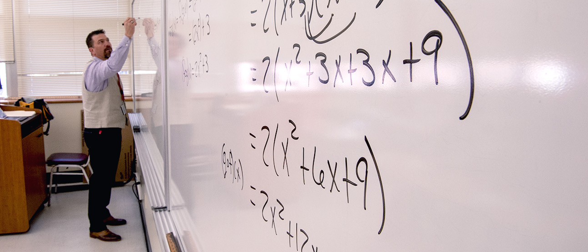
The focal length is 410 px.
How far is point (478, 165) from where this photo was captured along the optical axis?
8.1 inches

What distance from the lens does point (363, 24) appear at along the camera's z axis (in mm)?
294

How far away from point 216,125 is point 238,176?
0.47 ft

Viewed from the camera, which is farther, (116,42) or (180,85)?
(116,42)

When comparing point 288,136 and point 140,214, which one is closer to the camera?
point 288,136

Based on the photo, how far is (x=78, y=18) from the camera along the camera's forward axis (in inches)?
165

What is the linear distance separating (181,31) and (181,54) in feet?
0.20

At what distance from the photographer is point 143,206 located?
310 centimetres

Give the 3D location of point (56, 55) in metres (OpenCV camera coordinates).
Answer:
(-2.43, -0.72, 4.17)

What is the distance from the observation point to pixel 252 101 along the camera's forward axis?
545 millimetres

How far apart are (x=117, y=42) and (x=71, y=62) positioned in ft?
1.62

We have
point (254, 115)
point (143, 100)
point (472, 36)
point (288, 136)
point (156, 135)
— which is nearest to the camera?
point (472, 36)

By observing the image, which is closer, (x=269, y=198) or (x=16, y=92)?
(x=269, y=198)

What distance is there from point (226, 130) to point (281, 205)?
0.25 meters

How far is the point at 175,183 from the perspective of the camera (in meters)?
1.26

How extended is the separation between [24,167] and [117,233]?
0.79m

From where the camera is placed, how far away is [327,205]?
359 mm

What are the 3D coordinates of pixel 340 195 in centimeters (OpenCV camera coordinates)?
(4, 6, 33)

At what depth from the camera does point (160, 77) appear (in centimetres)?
155

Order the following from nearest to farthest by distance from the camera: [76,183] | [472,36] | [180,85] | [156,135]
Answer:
[472,36] → [180,85] → [156,135] → [76,183]

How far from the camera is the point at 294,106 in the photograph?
0.42 meters

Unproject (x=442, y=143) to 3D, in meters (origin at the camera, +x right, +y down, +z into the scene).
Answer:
(0.08, 0.01, 0.23)

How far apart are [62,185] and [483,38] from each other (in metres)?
4.43
